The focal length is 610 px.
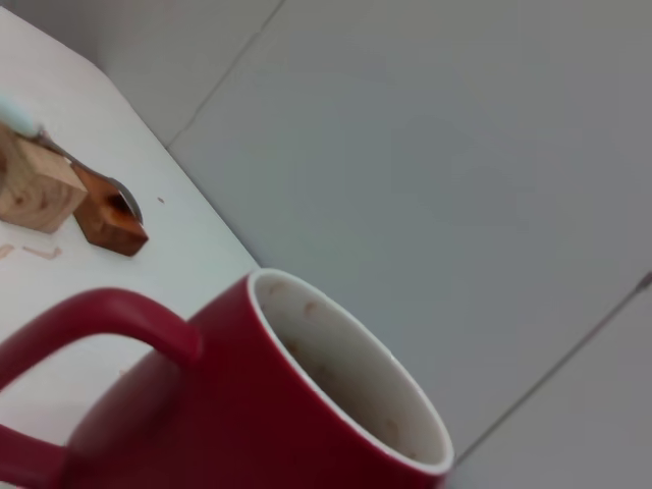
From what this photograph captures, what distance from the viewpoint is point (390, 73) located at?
503mm

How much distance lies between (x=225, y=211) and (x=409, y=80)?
19.9 cm

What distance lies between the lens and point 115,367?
0.252 metres

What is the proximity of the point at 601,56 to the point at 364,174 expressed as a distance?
189mm

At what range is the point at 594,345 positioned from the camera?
1.330ft

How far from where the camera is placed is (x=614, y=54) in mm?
420

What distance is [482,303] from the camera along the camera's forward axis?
1.451 ft

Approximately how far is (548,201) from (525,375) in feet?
0.396

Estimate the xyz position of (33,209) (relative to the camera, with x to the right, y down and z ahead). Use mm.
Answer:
(-137, -17, 285)

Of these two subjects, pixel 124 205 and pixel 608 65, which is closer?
pixel 124 205

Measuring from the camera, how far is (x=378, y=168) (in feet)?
1.630

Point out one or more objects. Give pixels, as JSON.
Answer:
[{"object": "cup", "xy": [256, 409]}]

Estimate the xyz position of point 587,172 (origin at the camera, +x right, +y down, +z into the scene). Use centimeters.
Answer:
(17.2, -5.0, 42.1)

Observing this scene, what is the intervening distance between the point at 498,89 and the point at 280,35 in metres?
0.216

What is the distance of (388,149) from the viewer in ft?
1.622

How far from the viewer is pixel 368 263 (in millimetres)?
489

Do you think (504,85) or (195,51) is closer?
(504,85)

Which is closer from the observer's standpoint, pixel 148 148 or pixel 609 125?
pixel 609 125
